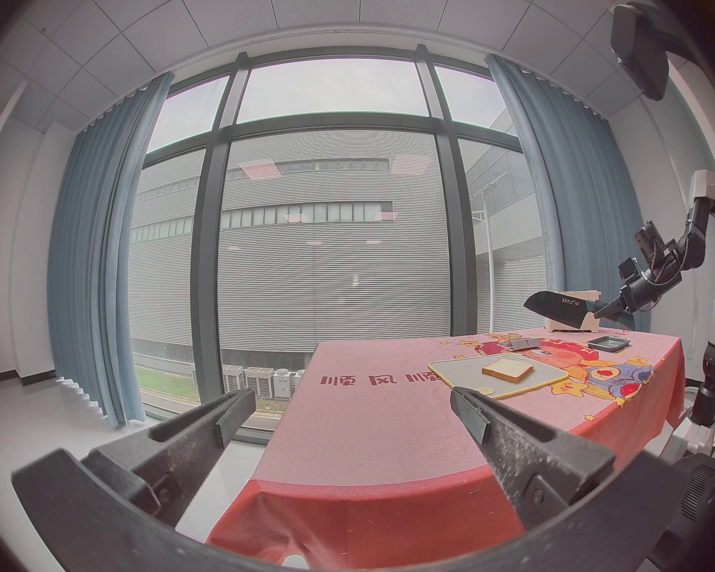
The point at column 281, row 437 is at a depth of 8 inches.
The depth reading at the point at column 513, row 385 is 12 inches.
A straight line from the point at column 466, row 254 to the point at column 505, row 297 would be 16 inches long.
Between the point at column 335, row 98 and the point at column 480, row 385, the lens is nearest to the point at column 480, row 385.
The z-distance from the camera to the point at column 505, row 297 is 45 inches.
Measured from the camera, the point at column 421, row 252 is 46 inches away.
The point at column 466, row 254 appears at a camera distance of 40 inches.
